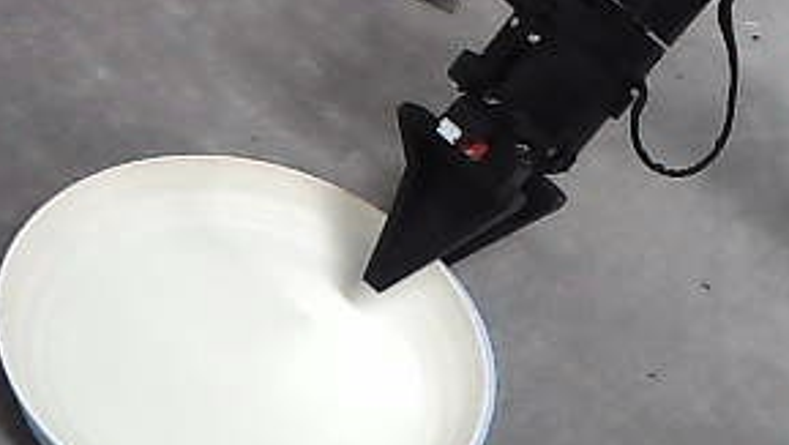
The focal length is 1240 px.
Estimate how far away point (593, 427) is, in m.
0.574
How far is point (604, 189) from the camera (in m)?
0.690
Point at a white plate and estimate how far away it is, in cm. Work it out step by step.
Position in the image: (206, 367)
Edge pixels: (1, 354), (490, 354)
Size in pixels = 490 - 1 = 489 px
Physical size: about 20.2 cm
Distance = focal length * physical size / size in pixels = 1240 * 20.2 / 489 = 51.2 cm
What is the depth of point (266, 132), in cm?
64.0
